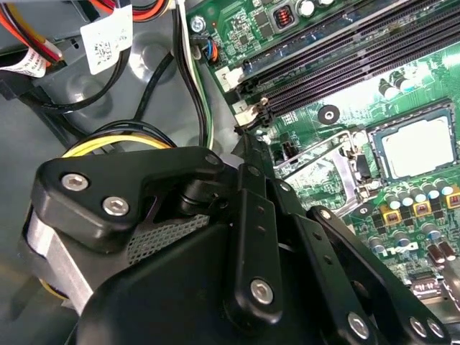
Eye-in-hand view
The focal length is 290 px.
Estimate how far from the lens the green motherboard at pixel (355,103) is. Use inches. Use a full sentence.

Along the camera's viewing axis, the green motherboard at pixel (355,103) is 6in out.

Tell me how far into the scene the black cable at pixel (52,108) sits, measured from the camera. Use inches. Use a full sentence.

The camera is separated from the black cable at pixel (52,108) by 4in.

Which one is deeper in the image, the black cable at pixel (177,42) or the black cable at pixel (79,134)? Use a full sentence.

Between the black cable at pixel (79,134) and the black cable at pixel (177,42), the greater distance from the camera belongs to the black cable at pixel (79,134).

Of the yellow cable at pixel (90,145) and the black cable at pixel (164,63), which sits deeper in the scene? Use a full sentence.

Between the yellow cable at pixel (90,145) and the black cable at pixel (164,63), the greater distance from the camera belongs to the black cable.

